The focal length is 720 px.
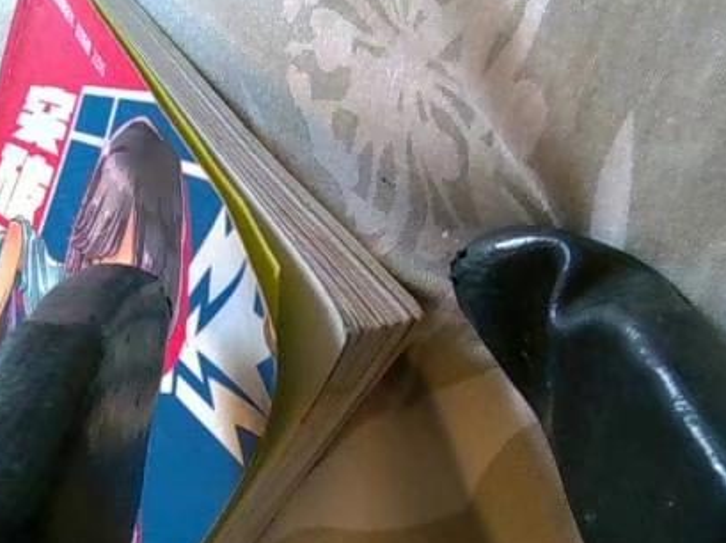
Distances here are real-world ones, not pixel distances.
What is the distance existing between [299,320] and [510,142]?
35mm

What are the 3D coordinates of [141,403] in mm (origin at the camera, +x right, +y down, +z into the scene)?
(-28, 17, 88)

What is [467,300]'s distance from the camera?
0.099 m

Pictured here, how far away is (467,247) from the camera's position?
0.096m

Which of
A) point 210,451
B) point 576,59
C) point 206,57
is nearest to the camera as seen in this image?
point 576,59

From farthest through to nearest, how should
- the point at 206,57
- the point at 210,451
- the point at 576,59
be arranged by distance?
the point at 206,57 → the point at 210,451 → the point at 576,59

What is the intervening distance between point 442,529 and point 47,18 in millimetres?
145

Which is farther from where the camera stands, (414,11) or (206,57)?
(206,57)

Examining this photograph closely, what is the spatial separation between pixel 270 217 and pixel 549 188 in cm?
3.9

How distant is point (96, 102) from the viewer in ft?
0.469

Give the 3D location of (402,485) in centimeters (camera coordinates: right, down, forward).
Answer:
(0.5, 3.0, 10.0)

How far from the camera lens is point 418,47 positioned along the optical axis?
96 millimetres

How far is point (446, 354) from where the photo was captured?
0.103 meters

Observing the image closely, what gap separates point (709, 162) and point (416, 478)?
0.182ft

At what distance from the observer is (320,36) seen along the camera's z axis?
0.110 meters

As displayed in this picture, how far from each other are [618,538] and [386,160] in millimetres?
58

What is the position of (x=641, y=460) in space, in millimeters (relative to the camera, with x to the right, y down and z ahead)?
(28, 19, 71)

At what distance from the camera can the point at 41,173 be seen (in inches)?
6.48

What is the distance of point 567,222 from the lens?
87mm

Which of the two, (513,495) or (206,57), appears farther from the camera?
(206,57)

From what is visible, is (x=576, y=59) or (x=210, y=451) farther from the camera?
(x=210, y=451)

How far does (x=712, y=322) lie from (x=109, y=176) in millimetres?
108

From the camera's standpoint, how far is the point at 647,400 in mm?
71
